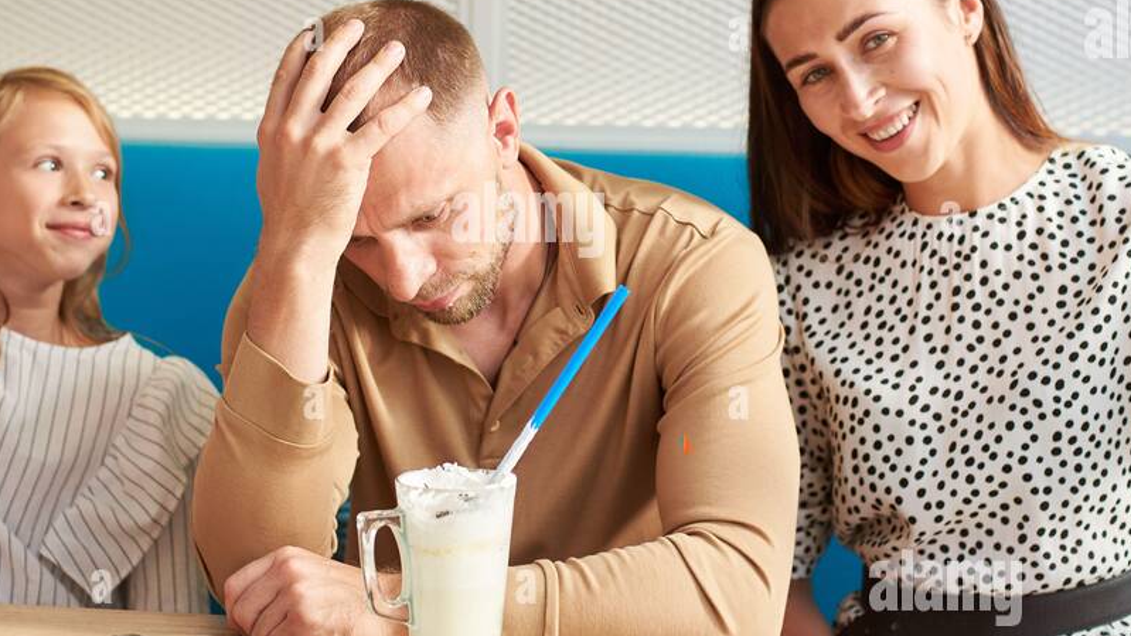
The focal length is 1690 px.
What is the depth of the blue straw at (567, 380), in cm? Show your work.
Edge pixels: (626, 285), (499, 479)
Physical span ≈ 17.6 cm
Apparent span = sqrt((626 - 499)^2 + (479 - 285)^2) = 232 px
Distance = focal length * physical span / apparent span = 1690 * 17.6 / 232 = 128.2 cm
